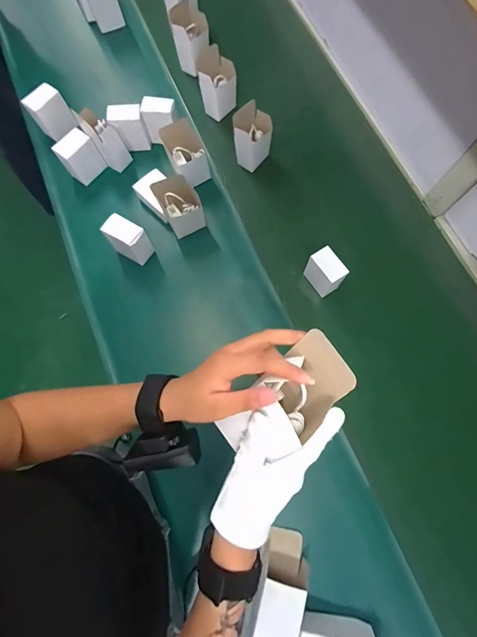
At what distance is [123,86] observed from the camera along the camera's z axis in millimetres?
976

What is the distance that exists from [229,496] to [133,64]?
109.0 centimetres

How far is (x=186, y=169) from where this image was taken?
2.234ft

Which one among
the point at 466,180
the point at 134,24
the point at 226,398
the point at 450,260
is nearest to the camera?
the point at 226,398

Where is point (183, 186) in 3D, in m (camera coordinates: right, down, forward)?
(-0.096, -0.239, 0.610)

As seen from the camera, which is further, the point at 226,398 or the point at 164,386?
the point at 164,386

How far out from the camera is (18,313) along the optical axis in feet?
5.81

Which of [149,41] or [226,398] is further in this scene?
[149,41]

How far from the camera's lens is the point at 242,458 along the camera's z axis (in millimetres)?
332

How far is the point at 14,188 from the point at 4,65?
1.18 metres

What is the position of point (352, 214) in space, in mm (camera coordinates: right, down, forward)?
(262, -237, 743)

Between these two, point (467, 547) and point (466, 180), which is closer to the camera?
point (466, 180)

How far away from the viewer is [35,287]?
1.81 m

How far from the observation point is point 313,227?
772mm

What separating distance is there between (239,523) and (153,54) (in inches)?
43.17

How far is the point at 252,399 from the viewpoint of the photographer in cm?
30.9

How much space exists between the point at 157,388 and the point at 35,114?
697 mm

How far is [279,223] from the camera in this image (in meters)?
0.78

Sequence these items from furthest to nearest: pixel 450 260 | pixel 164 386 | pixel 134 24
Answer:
1. pixel 134 24
2. pixel 450 260
3. pixel 164 386

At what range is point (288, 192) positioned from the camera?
754 millimetres

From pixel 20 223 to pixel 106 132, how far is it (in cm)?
154.3

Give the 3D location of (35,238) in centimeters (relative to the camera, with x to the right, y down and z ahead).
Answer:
(-105.5, -43.5, 189.7)

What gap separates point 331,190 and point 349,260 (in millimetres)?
168
